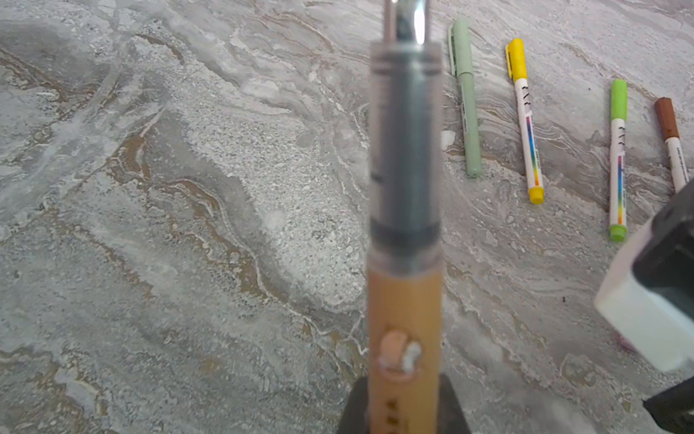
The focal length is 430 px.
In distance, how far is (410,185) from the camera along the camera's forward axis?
59 millimetres

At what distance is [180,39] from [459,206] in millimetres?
222

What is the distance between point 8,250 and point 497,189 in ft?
0.904

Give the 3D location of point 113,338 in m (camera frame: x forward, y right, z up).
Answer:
(0.233, -0.109, -0.052)

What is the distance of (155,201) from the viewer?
0.854 ft

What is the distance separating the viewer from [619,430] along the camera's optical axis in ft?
0.765

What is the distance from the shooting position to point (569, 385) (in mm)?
240

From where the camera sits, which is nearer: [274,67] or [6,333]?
[6,333]

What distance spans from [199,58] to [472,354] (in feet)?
0.824

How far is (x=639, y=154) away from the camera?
309mm

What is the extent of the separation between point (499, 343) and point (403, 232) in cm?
21.0

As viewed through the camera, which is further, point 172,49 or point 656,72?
point 656,72

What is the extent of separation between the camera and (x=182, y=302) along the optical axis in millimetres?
241

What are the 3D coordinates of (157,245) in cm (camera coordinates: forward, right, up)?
(25.1, -9.9, -1.2)

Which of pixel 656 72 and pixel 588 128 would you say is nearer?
pixel 588 128

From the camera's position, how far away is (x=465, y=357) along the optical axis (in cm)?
24.1

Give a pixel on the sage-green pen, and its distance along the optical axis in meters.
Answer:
(466, 84), 0.305 meters

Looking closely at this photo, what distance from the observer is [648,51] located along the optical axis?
0.359 meters
